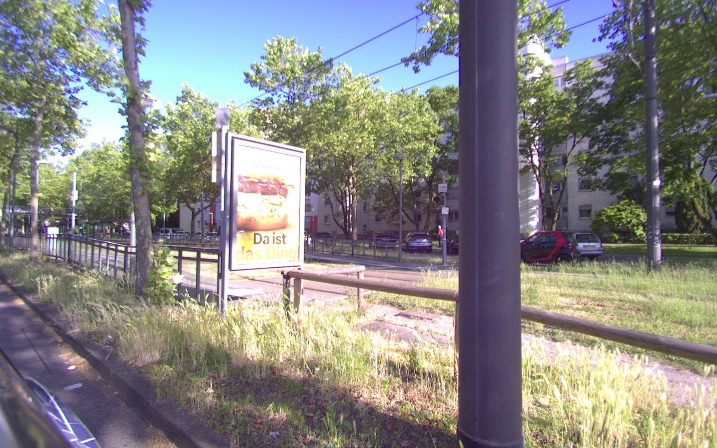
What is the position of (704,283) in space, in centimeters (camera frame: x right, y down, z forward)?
(790, 132, 836)

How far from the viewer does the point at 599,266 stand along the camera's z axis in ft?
40.8

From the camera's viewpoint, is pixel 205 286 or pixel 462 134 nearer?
pixel 462 134

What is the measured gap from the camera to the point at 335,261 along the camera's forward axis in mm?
15886

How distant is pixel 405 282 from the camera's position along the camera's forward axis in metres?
10.2

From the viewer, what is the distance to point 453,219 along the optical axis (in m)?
46.4

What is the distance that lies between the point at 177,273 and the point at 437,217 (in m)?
41.6

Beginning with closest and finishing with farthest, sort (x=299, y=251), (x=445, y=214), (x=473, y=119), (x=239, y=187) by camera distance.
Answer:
(x=473, y=119), (x=239, y=187), (x=299, y=251), (x=445, y=214)

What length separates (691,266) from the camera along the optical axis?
10600mm

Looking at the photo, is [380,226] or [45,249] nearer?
[45,249]

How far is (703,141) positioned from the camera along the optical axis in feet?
68.5

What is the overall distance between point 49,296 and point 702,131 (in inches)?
1093

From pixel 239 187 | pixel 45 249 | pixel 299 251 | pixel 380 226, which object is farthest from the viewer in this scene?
pixel 380 226

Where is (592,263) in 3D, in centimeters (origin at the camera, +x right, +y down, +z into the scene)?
(805, 131, 1249)

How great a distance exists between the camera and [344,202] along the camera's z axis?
168 ft

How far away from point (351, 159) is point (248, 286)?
73.7 ft

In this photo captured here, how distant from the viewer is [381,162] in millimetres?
31152

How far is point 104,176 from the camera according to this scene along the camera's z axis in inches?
1811

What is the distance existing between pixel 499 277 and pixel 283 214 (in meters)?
7.34

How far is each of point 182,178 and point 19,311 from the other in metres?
29.9

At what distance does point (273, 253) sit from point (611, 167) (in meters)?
33.3

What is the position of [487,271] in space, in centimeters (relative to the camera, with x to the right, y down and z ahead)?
(420, 149, 1162)
